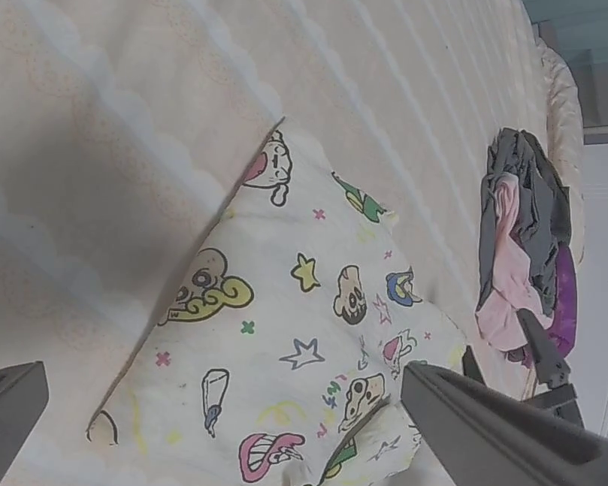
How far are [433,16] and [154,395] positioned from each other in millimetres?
497

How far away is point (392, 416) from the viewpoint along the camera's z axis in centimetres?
27.0

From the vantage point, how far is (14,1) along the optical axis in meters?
0.113

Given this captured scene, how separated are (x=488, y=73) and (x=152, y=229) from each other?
65.8 centimetres

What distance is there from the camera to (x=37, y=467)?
0.462ft

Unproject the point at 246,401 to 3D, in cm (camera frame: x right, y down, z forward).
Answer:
(-2.7, 8.1, 19.3)

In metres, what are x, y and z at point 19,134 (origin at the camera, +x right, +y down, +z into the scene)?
(-0.113, -0.041, 0.125)

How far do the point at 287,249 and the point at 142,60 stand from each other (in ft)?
0.395

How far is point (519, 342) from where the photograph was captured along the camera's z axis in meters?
0.660

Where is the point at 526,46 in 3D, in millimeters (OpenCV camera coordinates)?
(616, -493, 912)

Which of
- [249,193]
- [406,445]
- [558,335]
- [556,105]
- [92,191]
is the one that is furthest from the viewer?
[556,105]

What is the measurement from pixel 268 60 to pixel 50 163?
15.0 cm

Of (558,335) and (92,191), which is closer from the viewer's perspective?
(92,191)

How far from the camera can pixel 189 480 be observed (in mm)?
209

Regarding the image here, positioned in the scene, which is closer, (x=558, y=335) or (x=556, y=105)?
(x=558, y=335)

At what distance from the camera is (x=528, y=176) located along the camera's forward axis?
0.642 metres

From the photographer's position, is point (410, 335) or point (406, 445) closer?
point (406, 445)

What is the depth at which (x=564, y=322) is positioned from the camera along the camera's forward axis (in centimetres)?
65.9

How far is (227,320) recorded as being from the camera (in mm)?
177

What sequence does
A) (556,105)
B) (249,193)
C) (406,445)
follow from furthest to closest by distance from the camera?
(556,105) > (406,445) > (249,193)

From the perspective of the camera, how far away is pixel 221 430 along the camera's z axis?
7.38 inches

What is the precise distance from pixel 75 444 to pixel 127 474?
0.038 meters

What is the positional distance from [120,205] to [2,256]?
0.057 m
